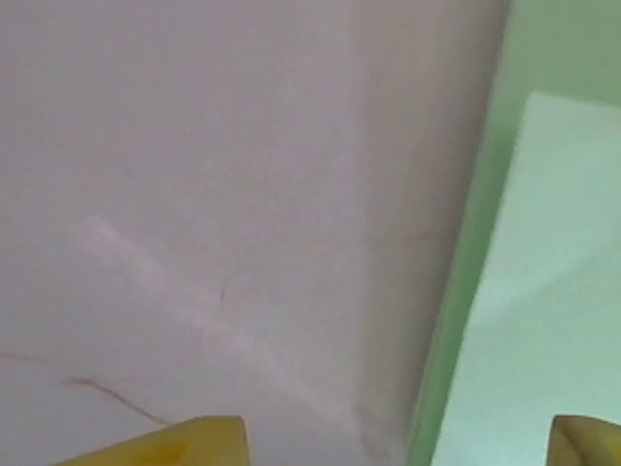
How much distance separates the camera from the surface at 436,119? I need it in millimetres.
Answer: 144 millimetres.
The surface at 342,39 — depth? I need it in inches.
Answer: 5.8 inches.
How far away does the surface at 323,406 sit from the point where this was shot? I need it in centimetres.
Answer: 15.6 centimetres.
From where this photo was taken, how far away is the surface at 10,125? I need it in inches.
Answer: 6.6 inches.
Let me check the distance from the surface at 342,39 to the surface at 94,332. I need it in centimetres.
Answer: 8.0 centimetres.
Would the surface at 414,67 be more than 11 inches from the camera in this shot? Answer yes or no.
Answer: No.
